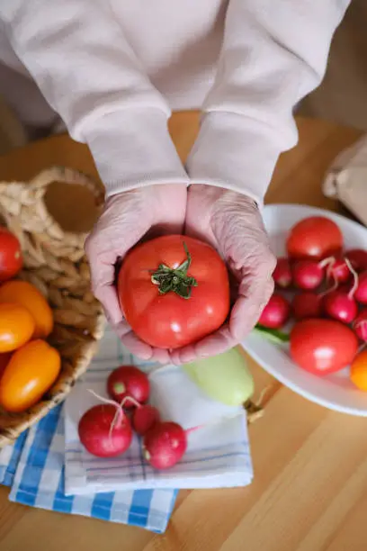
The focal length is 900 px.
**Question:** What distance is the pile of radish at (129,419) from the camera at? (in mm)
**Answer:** ~919 mm

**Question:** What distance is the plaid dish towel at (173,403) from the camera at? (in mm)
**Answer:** ~930 mm

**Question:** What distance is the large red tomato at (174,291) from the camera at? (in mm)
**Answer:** ~808 mm

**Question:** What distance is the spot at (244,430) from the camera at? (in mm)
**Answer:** ~906 mm

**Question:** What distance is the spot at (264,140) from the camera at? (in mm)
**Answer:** ~864 mm

